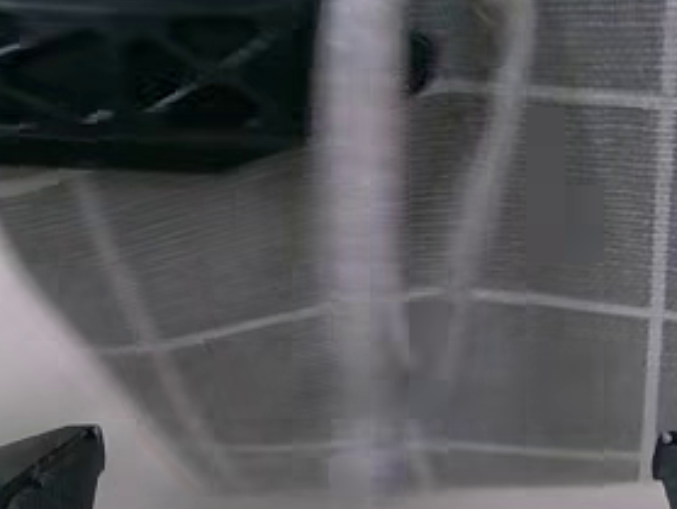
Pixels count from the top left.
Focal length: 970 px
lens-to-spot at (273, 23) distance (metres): 0.11
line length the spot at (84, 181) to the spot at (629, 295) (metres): 0.08
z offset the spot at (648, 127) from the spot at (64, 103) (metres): 0.02
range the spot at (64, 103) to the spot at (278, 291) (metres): 0.05
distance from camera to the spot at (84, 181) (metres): 0.13
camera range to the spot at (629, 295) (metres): 0.15
